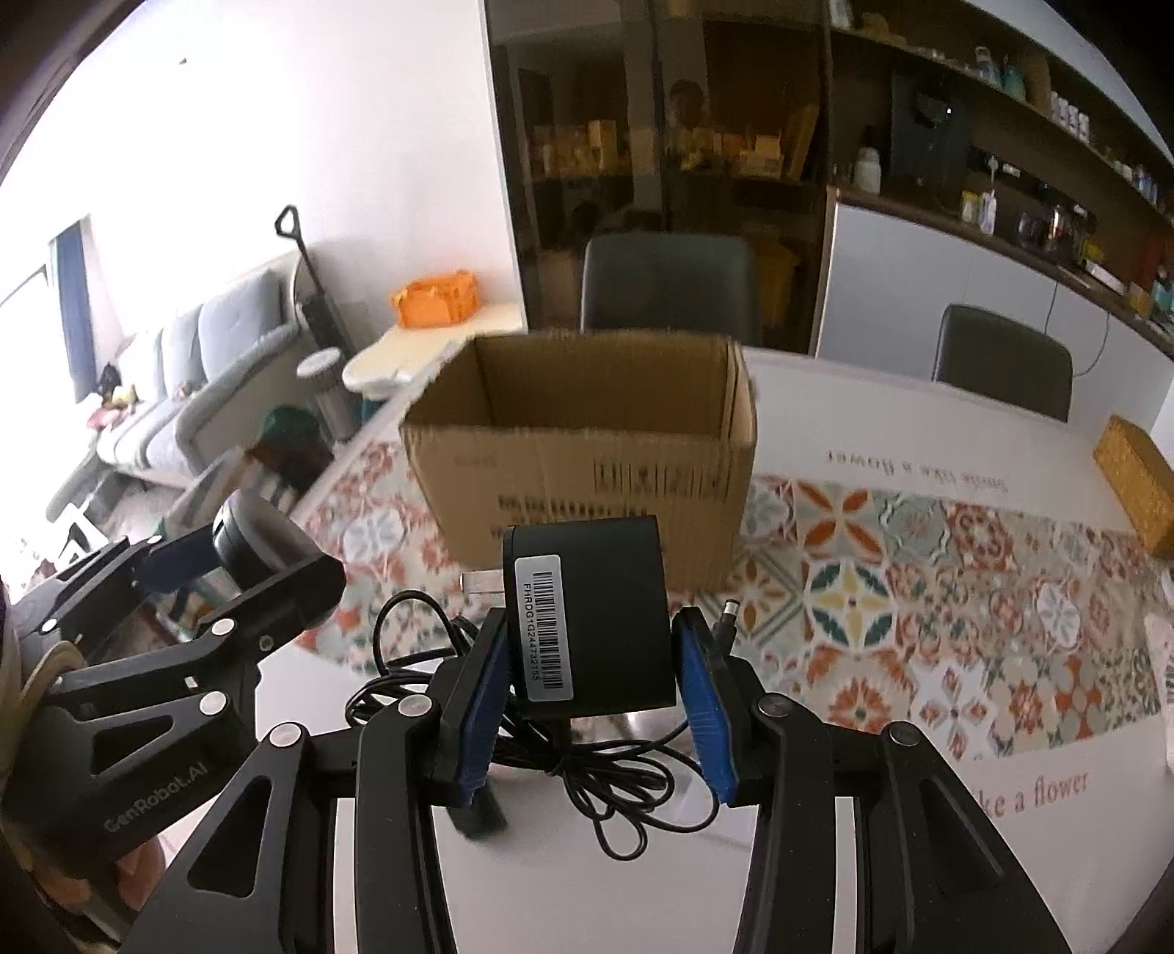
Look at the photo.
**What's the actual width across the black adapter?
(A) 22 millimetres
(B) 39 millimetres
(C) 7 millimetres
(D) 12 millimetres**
(B)

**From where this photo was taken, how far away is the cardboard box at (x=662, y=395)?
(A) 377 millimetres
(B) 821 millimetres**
(A)

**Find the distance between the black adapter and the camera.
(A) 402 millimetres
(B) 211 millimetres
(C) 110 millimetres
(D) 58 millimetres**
(C)

